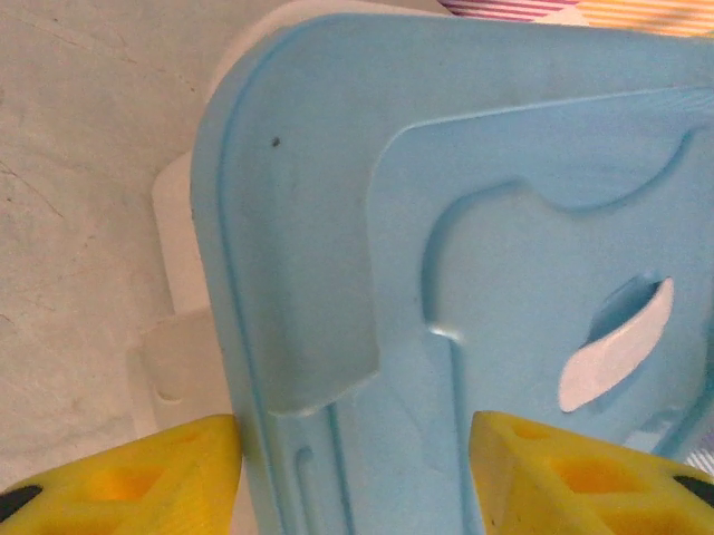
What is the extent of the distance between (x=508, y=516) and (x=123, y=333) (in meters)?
0.22

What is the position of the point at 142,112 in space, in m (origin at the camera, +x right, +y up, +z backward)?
(-0.110, 0.083, -0.230)

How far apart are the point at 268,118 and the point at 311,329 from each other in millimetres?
41

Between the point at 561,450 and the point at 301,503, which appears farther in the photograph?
the point at 301,503

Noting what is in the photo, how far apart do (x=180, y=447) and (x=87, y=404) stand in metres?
0.20

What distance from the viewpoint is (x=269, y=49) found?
7.7 centimetres

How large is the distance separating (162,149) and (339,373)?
0.648ft

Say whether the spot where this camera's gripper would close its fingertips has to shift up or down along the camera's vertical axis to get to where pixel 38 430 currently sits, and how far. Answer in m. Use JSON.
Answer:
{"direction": "down", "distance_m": 0.046}

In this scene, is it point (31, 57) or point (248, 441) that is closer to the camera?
point (248, 441)

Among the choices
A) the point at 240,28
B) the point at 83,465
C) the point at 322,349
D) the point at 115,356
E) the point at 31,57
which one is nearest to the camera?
the point at 83,465

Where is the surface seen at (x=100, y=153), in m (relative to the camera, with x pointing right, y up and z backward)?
(-0.127, 0.059, -0.220)

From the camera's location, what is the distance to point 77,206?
217 mm

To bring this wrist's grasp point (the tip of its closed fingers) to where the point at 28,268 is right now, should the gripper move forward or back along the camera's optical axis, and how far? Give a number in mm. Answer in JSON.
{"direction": "forward", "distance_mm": 114}

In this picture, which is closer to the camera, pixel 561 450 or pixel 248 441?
pixel 561 450

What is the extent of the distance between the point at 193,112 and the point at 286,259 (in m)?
0.20

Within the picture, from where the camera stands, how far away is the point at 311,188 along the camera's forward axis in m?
0.08

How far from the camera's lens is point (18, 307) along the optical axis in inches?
8.13

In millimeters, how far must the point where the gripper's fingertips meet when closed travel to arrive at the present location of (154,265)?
188

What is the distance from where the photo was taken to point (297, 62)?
7.9cm

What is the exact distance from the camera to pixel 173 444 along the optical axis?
7.5cm

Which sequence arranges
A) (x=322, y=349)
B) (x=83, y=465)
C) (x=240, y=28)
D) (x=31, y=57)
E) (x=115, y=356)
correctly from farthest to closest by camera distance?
(x=240, y=28)
(x=115, y=356)
(x=31, y=57)
(x=322, y=349)
(x=83, y=465)

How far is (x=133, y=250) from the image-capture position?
0.770ft

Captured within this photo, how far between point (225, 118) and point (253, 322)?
0.122 feet

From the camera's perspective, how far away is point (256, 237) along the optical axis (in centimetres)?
8.1

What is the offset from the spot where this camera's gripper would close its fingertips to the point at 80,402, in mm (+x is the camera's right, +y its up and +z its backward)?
(-142, -35, -134)

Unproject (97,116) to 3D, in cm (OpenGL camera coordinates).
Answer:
(-12.7, 7.7, -21.8)

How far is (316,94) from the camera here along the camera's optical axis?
0.08 meters
